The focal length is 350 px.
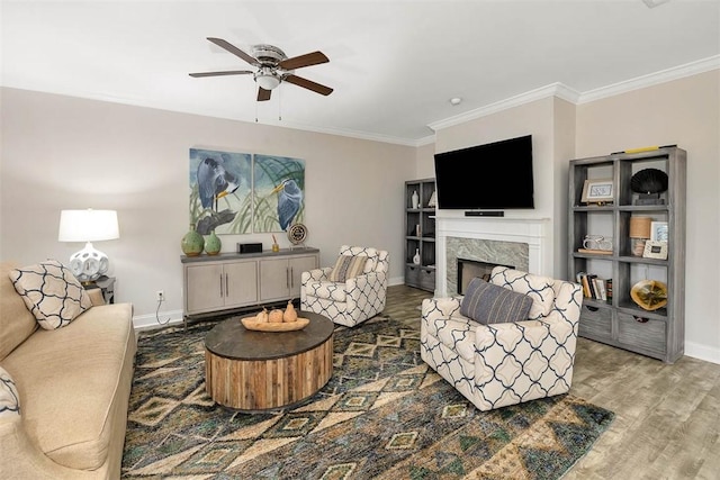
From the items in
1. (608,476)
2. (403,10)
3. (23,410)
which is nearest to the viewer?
(23,410)

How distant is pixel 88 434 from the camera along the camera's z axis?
4.22 feet

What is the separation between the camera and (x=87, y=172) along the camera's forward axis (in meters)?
3.69

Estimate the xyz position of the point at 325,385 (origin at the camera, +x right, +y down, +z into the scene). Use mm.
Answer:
(-245, 1035, 2529)

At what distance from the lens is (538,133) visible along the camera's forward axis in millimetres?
3770

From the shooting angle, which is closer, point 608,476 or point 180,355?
point 608,476

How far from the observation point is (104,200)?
12.4 feet

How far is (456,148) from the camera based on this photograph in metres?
4.68

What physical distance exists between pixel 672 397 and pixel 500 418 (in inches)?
51.9

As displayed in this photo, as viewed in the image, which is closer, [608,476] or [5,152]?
[608,476]

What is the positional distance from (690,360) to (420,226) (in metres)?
3.54

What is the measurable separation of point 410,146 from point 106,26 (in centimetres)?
454

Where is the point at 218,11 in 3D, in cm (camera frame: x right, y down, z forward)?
(-90, -145, 226)

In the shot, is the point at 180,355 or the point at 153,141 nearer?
the point at 180,355

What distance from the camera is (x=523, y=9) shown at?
7.42 feet

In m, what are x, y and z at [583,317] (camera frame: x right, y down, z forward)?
(2.24, 0.78, 3.56)

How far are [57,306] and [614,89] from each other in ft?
16.7

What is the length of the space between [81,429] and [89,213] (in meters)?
2.62

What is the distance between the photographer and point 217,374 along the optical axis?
226 centimetres

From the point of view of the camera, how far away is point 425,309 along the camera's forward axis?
285cm

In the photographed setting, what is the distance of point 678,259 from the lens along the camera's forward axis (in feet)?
9.92

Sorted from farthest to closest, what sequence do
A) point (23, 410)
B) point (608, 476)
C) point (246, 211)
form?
point (246, 211), point (608, 476), point (23, 410)

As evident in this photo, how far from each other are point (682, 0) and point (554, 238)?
212 cm
